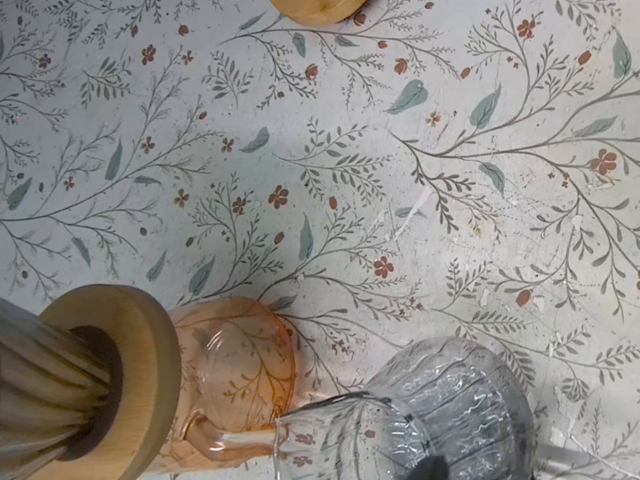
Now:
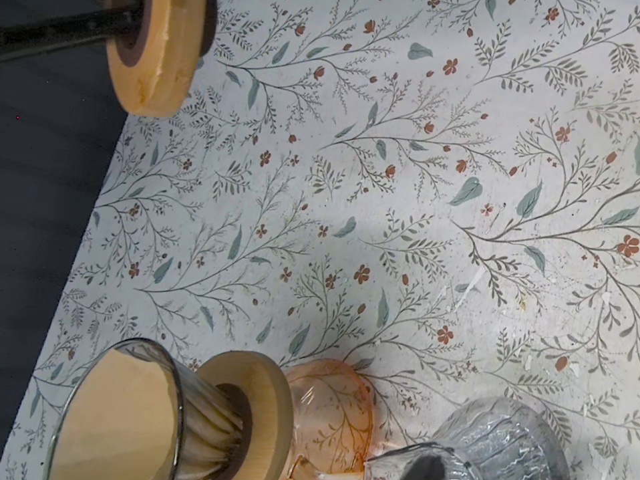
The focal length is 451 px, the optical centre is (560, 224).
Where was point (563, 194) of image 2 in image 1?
[526, 101]
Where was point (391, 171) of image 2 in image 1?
[312, 72]
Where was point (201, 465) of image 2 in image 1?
[44, 431]
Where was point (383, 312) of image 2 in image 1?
[306, 242]
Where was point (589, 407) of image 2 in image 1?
[556, 346]
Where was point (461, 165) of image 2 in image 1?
[400, 65]
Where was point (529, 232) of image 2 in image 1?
[485, 146]
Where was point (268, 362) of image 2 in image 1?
[143, 297]
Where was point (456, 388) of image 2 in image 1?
[398, 329]
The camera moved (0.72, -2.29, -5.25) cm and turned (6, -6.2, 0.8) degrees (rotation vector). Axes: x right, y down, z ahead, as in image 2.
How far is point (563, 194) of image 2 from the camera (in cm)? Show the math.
Match in image 1: (526, 101)
Lens distortion: small, but non-square pixels can throw off triangulation
Estimated depth ~ 36.2 cm
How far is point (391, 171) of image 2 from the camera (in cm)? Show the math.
Match in image 1: (312, 72)
Lens distortion: small, but non-square pixels can throw off triangulation
Estimated depth ~ 42.8 cm
